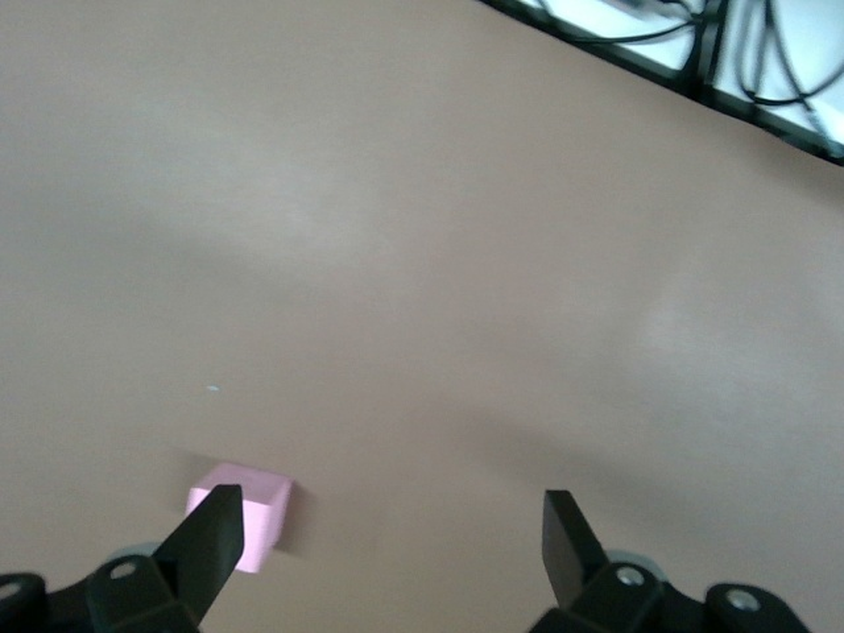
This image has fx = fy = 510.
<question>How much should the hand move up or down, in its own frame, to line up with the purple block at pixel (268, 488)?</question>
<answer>down: 4.2 inches</answer>
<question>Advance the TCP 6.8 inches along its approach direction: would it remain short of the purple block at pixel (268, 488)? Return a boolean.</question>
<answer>true</answer>
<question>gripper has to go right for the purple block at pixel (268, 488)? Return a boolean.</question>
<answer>false</answer>
